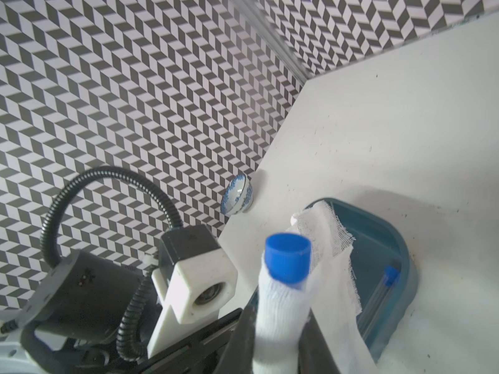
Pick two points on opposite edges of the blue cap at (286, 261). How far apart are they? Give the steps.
Actual size ≈ 1.9 cm
Edge pixels: (284, 283), (290, 232)
Size in the image = √((290 - 284)² + (283 - 232)²) = 51 px
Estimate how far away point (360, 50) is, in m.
0.48
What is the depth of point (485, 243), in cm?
20.0
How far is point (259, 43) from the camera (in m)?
0.61
